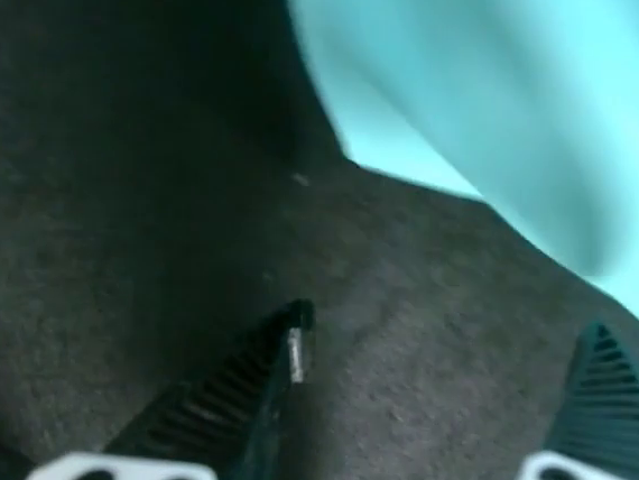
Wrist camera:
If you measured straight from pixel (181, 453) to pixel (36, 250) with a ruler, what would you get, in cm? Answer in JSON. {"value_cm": 12.0}
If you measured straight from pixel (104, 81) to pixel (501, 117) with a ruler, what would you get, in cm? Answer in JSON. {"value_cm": 11.6}
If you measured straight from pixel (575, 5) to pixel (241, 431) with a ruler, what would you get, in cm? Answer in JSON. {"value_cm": 13.2}
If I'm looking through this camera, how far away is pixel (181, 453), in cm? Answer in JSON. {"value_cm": 8.3}
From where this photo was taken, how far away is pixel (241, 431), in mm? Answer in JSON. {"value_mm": 90}
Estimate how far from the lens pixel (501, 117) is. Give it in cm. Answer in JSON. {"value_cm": 14.5}
